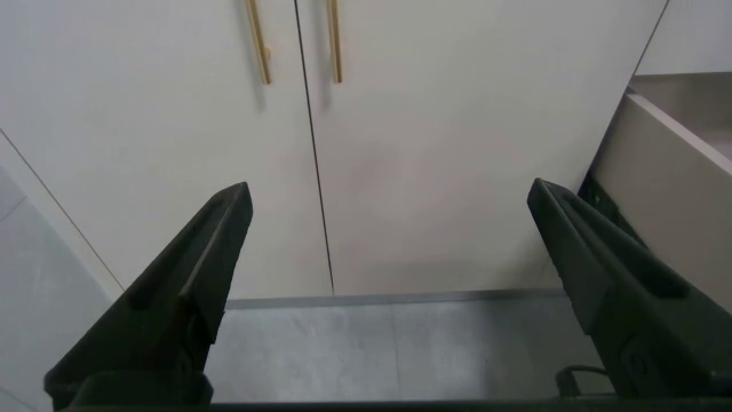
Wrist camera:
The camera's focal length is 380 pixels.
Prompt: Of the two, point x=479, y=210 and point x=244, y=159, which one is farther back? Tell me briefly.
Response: The more distant is point x=479, y=210.

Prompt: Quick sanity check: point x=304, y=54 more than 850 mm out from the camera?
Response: Nope

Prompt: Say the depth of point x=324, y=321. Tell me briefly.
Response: Maybe 859 mm.

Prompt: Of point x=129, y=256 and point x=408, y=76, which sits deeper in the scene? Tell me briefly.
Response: That's point x=129, y=256.

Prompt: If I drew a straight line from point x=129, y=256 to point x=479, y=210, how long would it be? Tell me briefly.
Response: My estimate is 612 mm.

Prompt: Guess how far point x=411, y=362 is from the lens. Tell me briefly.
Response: 790 mm from the camera.

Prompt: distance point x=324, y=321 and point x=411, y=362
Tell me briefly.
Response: The distance is about 215 mm.

